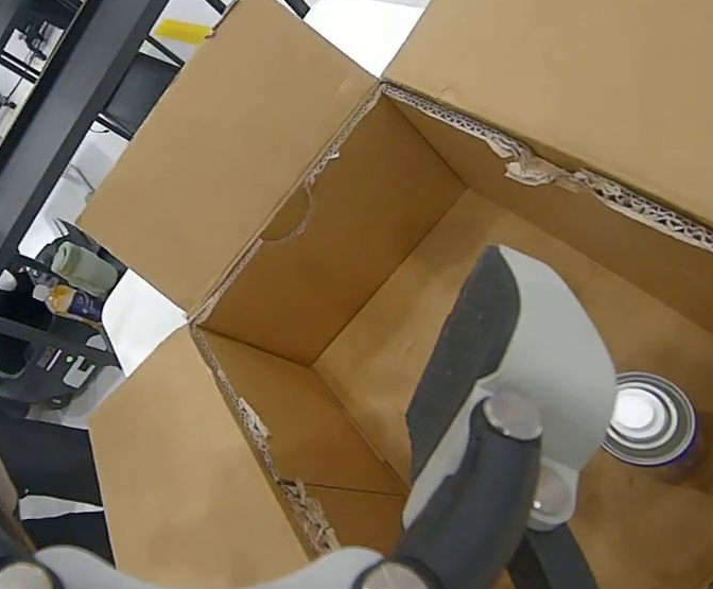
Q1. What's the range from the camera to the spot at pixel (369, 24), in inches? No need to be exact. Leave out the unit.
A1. 24

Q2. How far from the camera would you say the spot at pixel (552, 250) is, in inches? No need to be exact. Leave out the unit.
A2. 16

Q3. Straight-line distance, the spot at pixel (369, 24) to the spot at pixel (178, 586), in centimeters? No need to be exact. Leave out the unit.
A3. 61

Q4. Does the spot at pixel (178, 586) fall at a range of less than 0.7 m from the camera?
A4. Yep

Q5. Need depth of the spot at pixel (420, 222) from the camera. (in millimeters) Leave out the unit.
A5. 463

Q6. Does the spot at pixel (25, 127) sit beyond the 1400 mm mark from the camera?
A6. Nope

